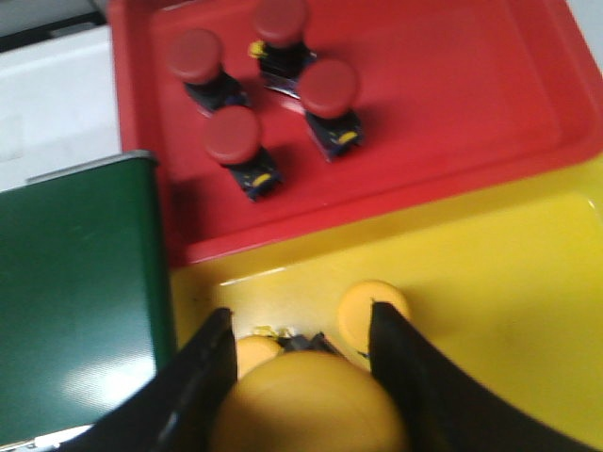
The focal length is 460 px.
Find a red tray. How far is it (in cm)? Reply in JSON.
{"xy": [452, 122], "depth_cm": 34.5}
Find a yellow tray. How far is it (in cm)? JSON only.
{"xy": [509, 311], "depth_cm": 30.3}
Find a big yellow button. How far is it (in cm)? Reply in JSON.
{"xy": [305, 406], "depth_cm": 8.1}
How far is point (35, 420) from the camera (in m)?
0.257
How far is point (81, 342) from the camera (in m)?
0.266
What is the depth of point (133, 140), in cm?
33.4
